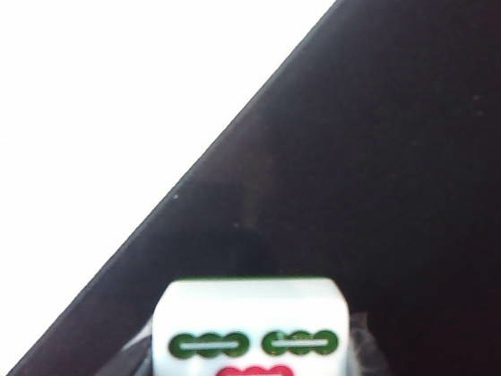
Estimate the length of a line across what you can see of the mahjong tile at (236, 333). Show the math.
Actual span ~ 4.4 cm
Endpoints: (151, 333), (349, 333)
Apparent span = 349 - 151 = 198 px
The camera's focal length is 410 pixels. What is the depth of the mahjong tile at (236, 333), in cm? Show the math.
Depth = focal length * actual span / apparent span = 410 * 4.4 / 198 = 9.1 cm
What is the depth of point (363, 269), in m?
0.11
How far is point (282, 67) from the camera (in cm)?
11.7
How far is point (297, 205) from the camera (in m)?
0.12
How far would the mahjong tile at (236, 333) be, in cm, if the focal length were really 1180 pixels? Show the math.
Depth = focal length * actual span / apparent span = 1180 * 4.4 / 198 = 26.2 cm
